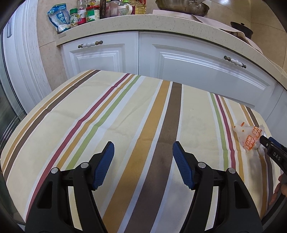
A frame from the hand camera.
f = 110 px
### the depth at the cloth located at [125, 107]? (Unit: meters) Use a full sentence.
The camera is separated from the cloth located at [125, 107] by 0.246m.

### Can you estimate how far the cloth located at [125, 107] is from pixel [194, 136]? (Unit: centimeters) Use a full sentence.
Measured point to point, pixel [194, 136] and the cloth located at [125, 107] are 15.7cm apart.

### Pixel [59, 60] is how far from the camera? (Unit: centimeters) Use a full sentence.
Looking through the camera, pixel [59, 60] is about 41.7cm away.

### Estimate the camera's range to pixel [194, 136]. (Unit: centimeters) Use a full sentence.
The distance from the camera to pixel [194, 136] is 19.3cm.

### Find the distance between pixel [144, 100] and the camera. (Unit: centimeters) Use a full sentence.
From the viewpoint of this photo, pixel [144, 100] is 26.5cm away.

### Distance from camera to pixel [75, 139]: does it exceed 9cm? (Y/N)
Y

